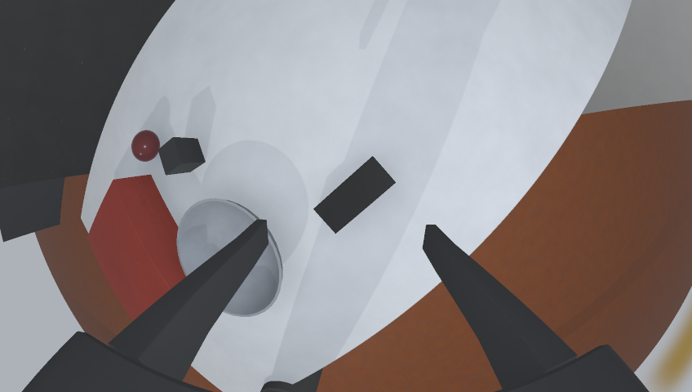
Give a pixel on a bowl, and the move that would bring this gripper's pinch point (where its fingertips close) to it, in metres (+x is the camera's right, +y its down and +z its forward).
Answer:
(215, 233), offset (-0.160, 0.022, 0.128)

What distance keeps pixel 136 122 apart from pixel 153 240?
0.624ft

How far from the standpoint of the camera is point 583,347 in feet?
3.403

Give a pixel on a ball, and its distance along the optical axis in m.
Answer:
(145, 145), 0.238 m

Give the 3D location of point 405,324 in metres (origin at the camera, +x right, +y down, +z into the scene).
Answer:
(0.304, 0.661, 1.140)

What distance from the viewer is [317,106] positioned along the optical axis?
0.243 metres

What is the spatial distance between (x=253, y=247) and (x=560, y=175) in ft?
4.575

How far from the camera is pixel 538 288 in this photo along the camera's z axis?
3.368 ft

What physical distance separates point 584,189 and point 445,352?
3.937ft

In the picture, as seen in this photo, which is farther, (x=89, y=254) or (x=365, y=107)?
(x=89, y=254)

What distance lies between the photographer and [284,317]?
0.942 feet

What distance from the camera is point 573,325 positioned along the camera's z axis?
102.7 centimetres

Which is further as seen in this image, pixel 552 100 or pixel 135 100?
pixel 135 100

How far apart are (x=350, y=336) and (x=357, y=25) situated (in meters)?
0.365

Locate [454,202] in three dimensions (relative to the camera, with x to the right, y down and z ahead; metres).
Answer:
(0.113, 0.007, 0.241)

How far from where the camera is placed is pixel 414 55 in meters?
0.222

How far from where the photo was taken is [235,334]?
30.5 cm

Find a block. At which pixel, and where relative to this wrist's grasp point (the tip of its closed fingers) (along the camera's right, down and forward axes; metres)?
(354, 194), offset (0.008, -0.025, 0.083)

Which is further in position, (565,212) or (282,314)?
(565,212)

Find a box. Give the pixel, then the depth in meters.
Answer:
(136, 243), 0.219 meters

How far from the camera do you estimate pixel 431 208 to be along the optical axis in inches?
9.65
